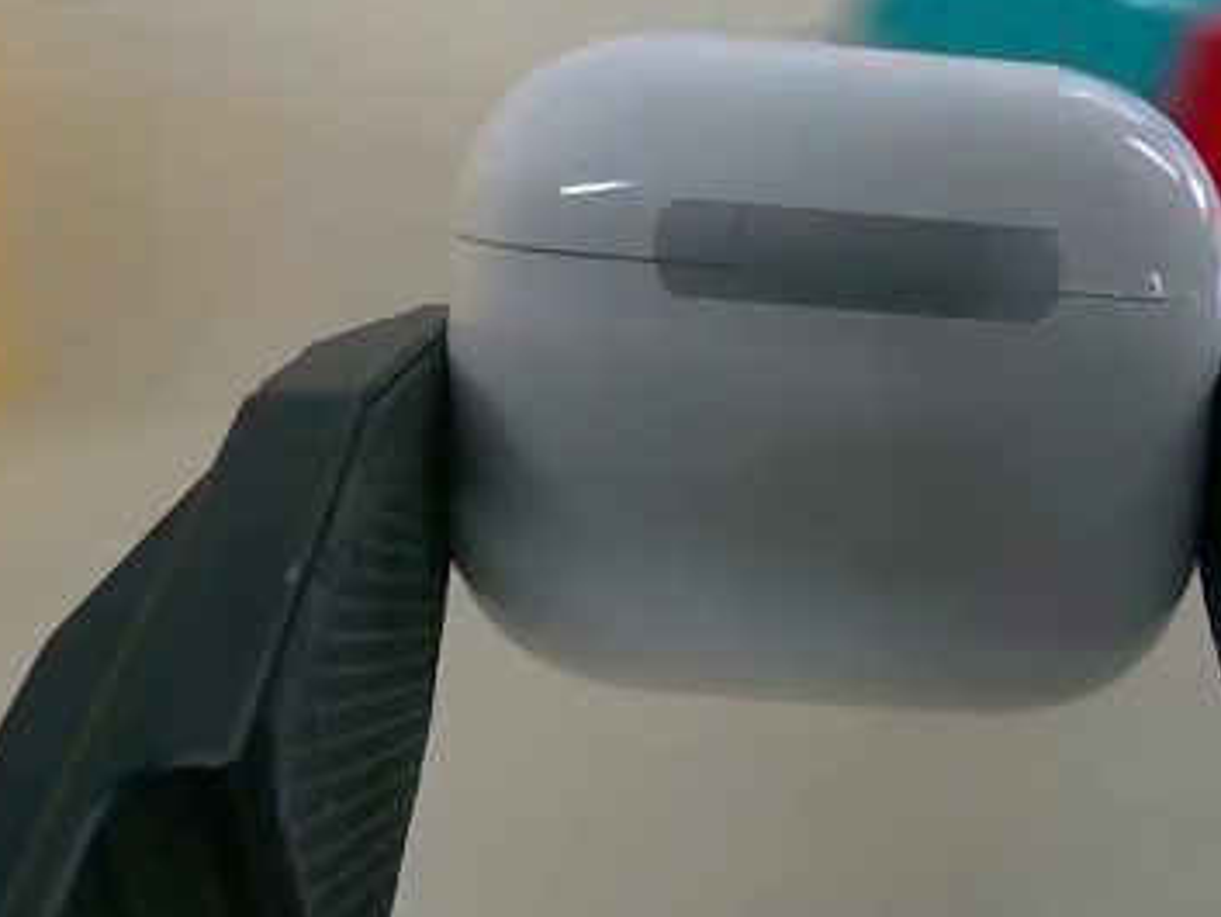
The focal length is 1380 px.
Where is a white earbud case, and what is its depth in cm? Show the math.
Position in the image: (842, 361)
Edge pixels: (450, 345), (1209, 403)
Apparent size = √((1209 − 450)² + (403 − 345)²) = 761 px
True size ≈ 4.8 cm
Distance = focal length × true size ÷ apparent size = 1380 × 4.8 ÷ 761 = 8.7 cm
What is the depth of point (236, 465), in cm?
7.4
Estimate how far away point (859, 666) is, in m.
0.089
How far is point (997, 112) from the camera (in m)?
0.086
